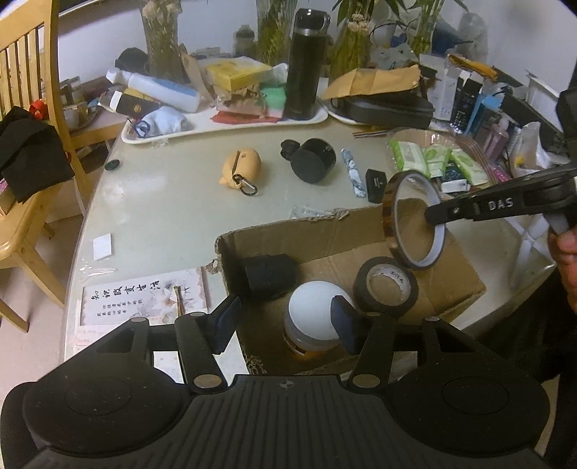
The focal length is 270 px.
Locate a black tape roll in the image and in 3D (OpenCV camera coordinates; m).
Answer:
[387, 288], at (0.114, 0.054, 0.286)

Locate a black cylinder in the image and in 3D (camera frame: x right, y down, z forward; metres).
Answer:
(271, 275), at (-0.015, 0.033, 0.249)

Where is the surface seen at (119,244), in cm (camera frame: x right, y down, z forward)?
(-21.6, 0.5, 29.8)

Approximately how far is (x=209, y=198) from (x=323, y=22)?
1.190ft

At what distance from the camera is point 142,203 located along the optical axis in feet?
1.136

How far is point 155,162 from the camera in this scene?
40.6 cm

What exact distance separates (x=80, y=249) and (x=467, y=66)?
1.078m

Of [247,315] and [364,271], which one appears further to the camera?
[364,271]

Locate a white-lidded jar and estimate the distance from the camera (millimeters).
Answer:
(313, 318), 194 millimeters

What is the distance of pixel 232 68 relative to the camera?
44.3 cm

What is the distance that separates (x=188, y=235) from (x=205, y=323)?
9.10 inches

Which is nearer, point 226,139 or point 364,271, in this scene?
point 364,271

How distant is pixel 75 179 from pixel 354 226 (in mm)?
750

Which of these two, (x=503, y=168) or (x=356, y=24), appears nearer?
(x=356, y=24)

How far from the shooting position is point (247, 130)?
1.582ft

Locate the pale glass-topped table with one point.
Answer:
(173,202)

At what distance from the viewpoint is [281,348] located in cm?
23.7

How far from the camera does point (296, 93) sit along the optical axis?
18.85 inches

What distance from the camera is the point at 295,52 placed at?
415 millimetres

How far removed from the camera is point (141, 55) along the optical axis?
62.4 cm

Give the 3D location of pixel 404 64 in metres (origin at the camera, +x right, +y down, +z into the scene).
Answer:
(0.323, -0.480, 0.564)
